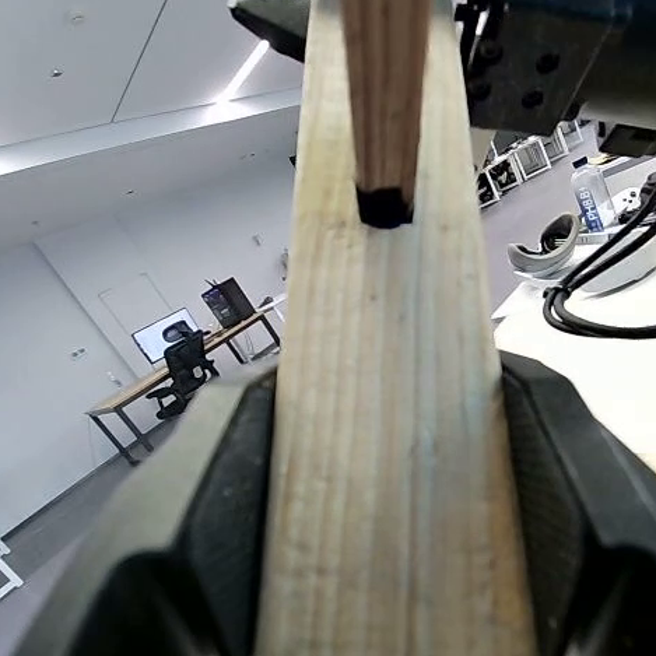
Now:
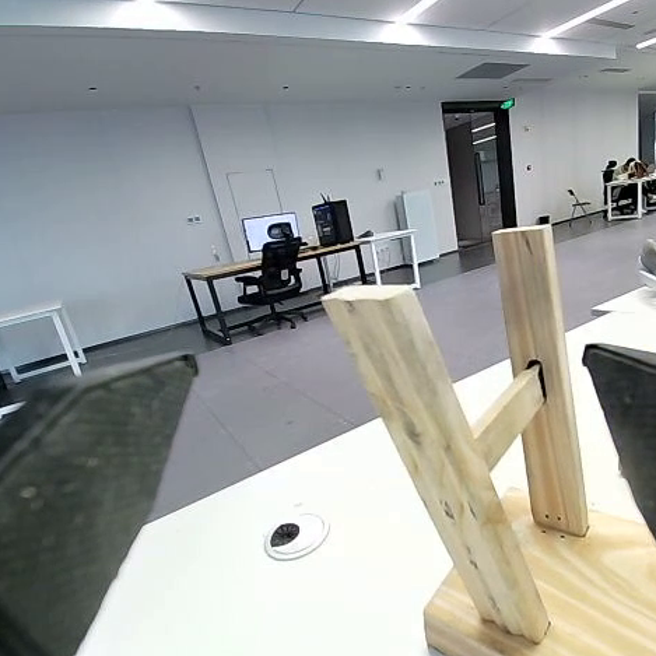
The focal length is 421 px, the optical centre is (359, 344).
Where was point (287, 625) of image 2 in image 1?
out of view
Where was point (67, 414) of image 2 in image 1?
on the gripper
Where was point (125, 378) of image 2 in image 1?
on the gripper
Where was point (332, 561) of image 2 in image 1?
out of view
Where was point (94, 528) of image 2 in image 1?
on the gripper
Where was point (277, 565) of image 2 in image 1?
out of view
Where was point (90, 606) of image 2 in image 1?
on the gripper
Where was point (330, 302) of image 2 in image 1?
moved
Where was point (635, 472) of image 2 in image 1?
on the gripper
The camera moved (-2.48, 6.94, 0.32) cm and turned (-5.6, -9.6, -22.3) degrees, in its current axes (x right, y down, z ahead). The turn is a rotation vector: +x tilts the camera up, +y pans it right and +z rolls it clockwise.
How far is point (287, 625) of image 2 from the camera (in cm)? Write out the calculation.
Match in image 1: out of view, so can't triangulate
Estimated depth ≈ 29.7 cm
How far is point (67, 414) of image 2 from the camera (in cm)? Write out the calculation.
Match in image 1: it moves with the camera, so can't triangulate
Estimated depth ≈ 5.5 cm
